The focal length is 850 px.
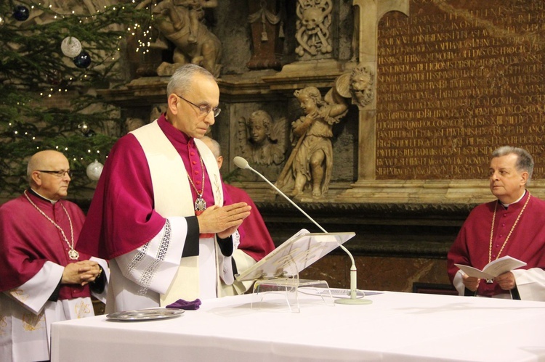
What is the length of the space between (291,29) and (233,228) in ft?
17.1

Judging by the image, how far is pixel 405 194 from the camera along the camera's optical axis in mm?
7789

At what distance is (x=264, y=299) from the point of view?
12.7ft

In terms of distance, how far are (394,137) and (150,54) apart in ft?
10.3

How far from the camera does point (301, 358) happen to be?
2758 millimetres

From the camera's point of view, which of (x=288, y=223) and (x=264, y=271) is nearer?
(x=264, y=271)

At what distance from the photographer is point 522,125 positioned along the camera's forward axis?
7449 millimetres

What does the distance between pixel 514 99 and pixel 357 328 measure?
16.2 ft

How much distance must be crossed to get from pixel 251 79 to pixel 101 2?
217cm

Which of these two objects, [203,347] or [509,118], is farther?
[509,118]

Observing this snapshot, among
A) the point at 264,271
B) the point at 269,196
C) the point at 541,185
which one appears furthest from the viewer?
the point at 269,196

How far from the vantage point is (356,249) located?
7.68 meters

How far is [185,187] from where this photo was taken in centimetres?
448

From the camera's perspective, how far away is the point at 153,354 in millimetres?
3070

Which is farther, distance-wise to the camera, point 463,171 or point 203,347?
point 463,171

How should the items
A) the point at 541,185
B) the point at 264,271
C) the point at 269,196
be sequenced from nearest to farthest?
1. the point at 264,271
2. the point at 541,185
3. the point at 269,196

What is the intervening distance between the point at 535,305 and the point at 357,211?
3814 mm

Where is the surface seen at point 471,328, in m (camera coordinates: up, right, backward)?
(-0.54, 0.73, -3.08)

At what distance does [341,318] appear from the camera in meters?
3.31

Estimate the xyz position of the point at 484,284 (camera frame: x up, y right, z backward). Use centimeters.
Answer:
(-63, 129, -516)

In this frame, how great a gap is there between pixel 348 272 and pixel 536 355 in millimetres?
5072

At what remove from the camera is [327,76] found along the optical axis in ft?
27.0

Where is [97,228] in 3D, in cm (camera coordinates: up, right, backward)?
(-24, -88, -426)
